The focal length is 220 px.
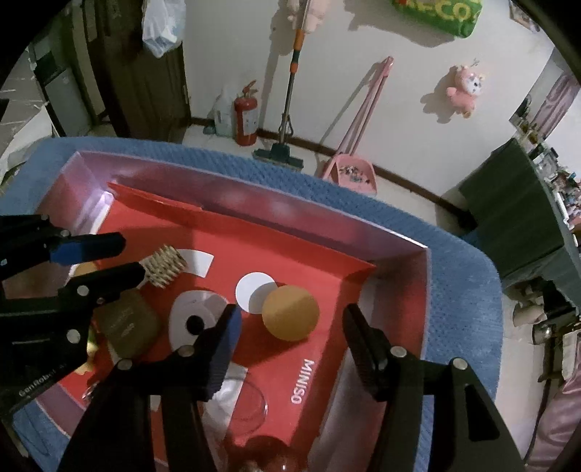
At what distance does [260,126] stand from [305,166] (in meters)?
0.385

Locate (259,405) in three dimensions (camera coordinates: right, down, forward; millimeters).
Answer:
(-23, 110, 130)

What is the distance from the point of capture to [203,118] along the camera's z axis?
118.8 cm

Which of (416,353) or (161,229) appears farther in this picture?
(161,229)

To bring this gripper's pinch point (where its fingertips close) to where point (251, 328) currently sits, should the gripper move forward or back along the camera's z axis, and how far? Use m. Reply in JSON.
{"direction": "forward", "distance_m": 0.023}

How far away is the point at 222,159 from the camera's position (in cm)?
21.6

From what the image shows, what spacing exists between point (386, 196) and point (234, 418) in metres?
1.310

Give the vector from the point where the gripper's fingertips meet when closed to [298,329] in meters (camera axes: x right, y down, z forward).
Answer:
(0.004, 0.014, 0.009)

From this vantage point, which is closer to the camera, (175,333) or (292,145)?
(175,333)

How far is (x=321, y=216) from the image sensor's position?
0.129 metres

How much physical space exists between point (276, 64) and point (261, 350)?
117.2 centimetres

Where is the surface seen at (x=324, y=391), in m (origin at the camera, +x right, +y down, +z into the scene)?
(0.024, 0.101, 0.138)

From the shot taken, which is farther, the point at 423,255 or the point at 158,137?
the point at 158,137

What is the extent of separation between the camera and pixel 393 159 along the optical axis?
1.104 m

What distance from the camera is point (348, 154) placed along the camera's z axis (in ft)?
3.749

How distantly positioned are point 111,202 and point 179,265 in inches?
4.93

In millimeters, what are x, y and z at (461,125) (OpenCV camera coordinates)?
(851, -633, 727)

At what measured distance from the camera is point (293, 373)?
142 millimetres

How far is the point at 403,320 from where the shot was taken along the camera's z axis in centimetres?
12.1

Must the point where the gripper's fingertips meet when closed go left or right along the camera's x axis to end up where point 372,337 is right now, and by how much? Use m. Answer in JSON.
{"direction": "right", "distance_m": 0.033}

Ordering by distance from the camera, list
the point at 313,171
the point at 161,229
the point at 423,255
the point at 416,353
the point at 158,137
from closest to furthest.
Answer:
the point at 416,353 < the point at 423,255 < the point at 161,229 < the point at 158,137 < the point at 313,171

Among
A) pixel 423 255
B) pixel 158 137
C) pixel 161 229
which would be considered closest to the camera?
pixel 423 255

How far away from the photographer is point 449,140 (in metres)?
0.835

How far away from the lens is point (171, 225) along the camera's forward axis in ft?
0.569

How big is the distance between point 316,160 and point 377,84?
0.579 metres

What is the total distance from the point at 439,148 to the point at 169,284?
1.311 metres

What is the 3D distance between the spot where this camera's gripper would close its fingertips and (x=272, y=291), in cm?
3.7
